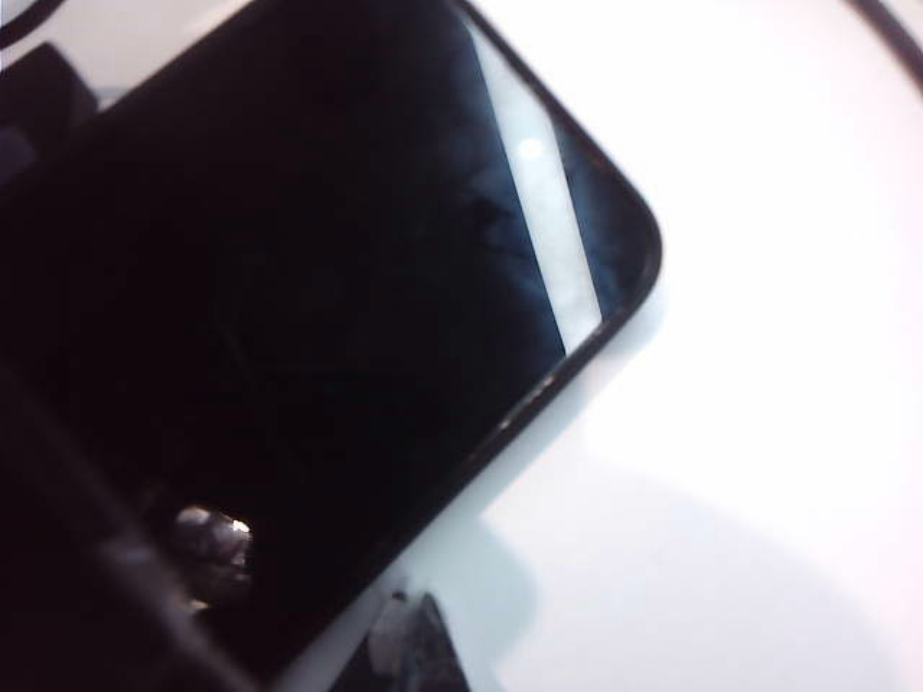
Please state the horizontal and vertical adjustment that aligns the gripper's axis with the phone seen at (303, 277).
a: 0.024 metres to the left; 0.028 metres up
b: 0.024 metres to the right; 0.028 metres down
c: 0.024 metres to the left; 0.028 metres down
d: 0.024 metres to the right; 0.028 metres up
a
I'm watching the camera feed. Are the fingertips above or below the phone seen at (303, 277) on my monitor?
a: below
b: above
a
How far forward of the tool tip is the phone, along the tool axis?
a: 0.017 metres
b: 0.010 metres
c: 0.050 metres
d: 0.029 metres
c
